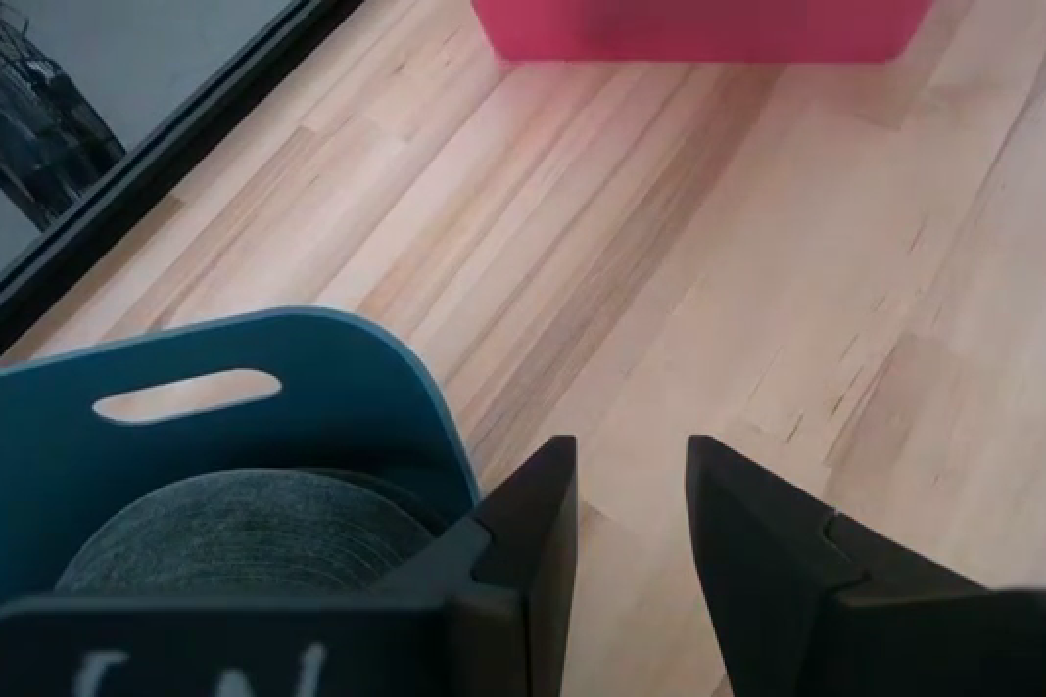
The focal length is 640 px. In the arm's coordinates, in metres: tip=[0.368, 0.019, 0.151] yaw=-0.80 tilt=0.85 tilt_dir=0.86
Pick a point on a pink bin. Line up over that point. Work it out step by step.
Pink bin: at (565, 30)
Going straight down, the gripper lands at: (644, 600)
Offset right in the picture ~ -0.029 m
Offset up in the picture ~ 0.294 m
Picture right, in the arm's axes = (cos(yaw), sin(yaw)) = (cos(-0.80), sin(-0.80)) = (0.697, -0.717)
Picture up, in the arm's axes = (-sin(yaw), cos(yaw)) = (0.717, 0.697)
Move = offset right * picture right + offset up * picture up = -0.029 * (0.697, -0.717) + 0.294 * (0.717, 0.697) = (0.191, 0.226) m
Target = tip + move = (0.368, 0.019) + (0.191, 0.226) = (0.559, 0.245) m
Length of the move = sqrt(0.191**2 + 0.226**2) = 0.296 m
Lined up before the move (within 0.02 m)? 0.296 >= 0.02, so no
